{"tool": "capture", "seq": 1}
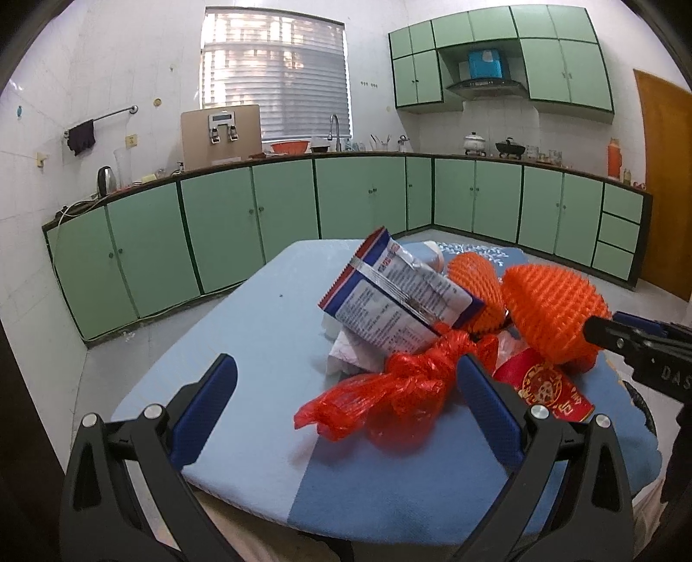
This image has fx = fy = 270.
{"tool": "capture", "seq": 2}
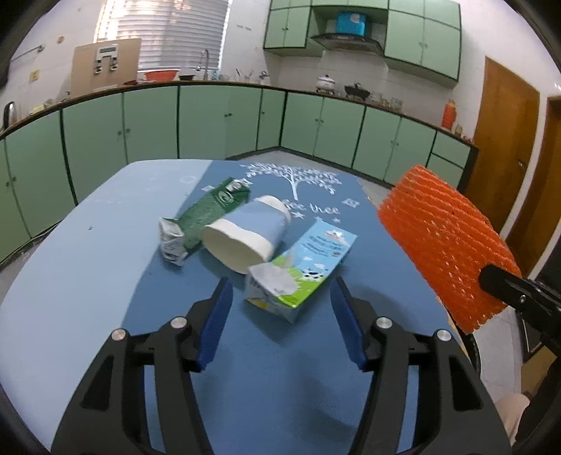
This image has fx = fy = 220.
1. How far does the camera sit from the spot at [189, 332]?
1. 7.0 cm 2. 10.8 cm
1
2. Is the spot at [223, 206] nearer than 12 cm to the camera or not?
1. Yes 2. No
2
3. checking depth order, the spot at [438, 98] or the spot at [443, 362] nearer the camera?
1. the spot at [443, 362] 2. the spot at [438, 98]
1
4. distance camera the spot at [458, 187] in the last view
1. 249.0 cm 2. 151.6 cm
2
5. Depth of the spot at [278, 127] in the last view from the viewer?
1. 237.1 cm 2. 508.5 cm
1
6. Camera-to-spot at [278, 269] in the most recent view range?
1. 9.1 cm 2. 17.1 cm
2
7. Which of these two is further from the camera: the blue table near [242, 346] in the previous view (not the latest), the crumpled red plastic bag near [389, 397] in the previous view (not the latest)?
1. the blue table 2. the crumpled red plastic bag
1
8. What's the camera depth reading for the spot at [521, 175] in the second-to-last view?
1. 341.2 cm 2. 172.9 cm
2
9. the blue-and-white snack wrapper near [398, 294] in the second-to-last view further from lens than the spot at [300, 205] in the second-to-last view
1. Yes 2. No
2
